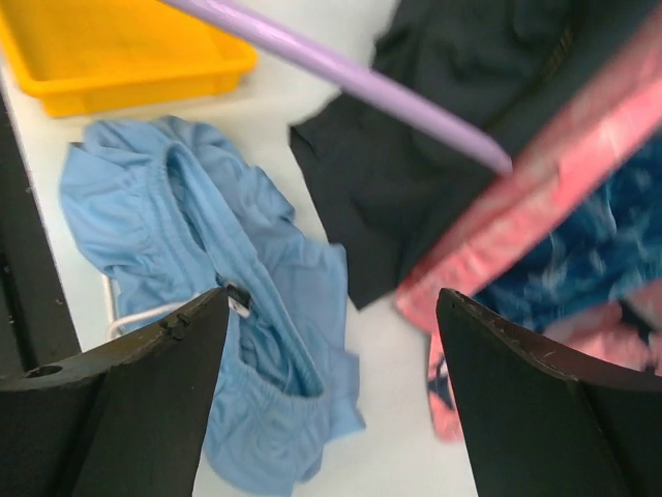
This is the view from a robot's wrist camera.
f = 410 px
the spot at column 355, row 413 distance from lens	404 mm
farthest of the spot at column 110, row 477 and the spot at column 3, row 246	The spot at column 3, row 246
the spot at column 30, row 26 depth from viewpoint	449 mm
